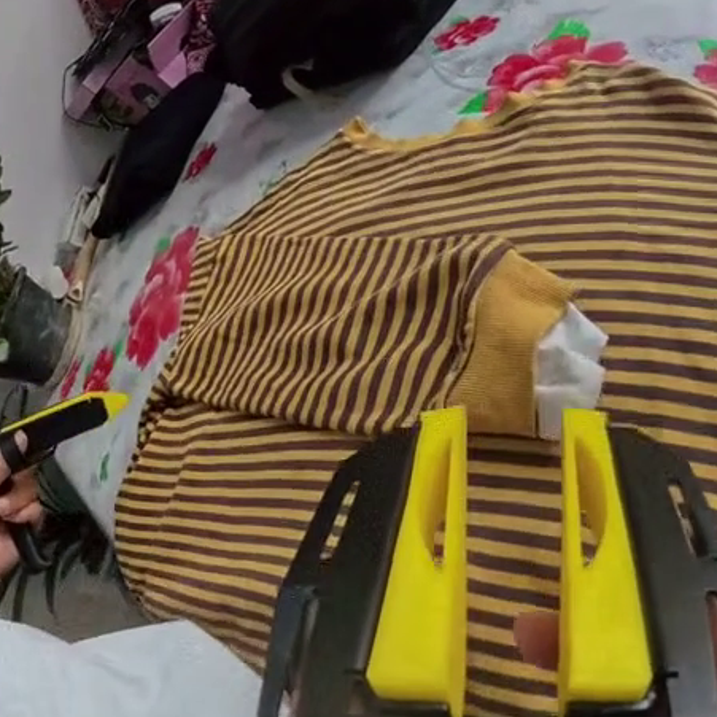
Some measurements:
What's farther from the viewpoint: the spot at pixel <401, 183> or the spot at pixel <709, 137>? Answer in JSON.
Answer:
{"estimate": "spot at pixel <401, 183>"}
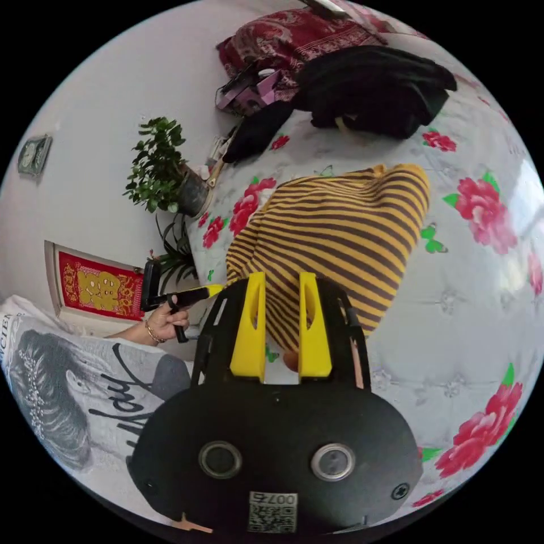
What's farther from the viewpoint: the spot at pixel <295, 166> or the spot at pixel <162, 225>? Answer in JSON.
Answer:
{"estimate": "spot at pixel <162, 225>"}
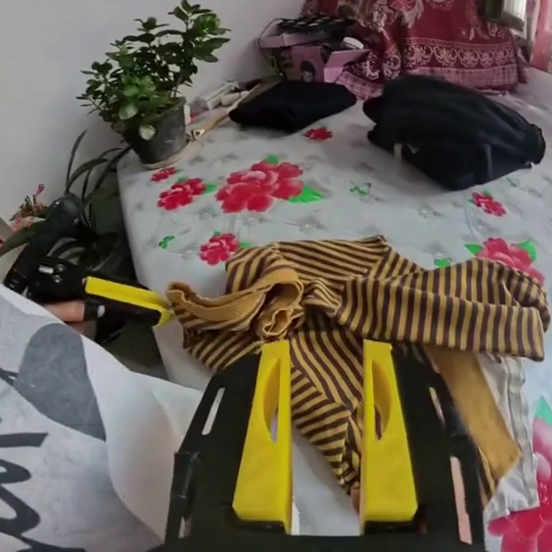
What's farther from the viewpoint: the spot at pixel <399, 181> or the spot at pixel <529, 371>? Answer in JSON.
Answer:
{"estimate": "spot at pixel <399, 181>"}
